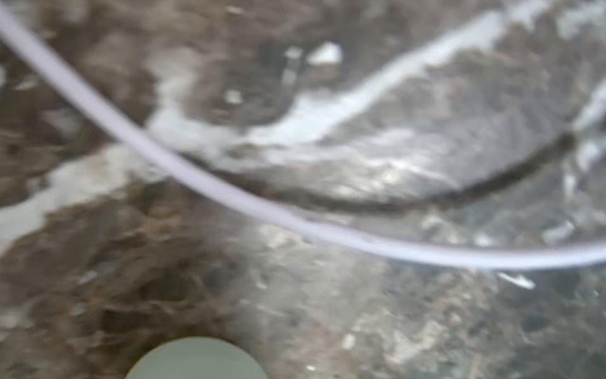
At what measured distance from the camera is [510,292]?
0.124 m

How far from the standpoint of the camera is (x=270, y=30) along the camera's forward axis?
0.294 ft

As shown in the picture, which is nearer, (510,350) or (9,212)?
(9,212)

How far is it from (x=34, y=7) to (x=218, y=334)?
0.079 m

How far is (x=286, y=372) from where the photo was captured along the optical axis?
110 millimetres

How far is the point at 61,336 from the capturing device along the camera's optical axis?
89mm

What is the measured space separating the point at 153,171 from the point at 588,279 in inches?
4.45

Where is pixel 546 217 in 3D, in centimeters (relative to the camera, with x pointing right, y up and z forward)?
(5.6, -0.6, 12.2)

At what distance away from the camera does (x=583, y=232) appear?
0.413 ft

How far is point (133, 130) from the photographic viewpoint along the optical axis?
7.9 centimetres

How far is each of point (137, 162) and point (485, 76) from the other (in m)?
0.078

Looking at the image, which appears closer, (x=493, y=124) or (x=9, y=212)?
(x=9, y=212)

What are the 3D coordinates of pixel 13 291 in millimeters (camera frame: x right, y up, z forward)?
(-65, -22, 83)

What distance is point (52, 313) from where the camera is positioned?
8.7cm

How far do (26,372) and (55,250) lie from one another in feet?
0.101

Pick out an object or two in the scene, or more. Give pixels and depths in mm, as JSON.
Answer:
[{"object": "mint headset case", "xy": [193, 378], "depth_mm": 93}]

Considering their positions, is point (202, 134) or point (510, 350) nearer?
point (202, 134)

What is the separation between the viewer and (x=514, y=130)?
0.113 metres
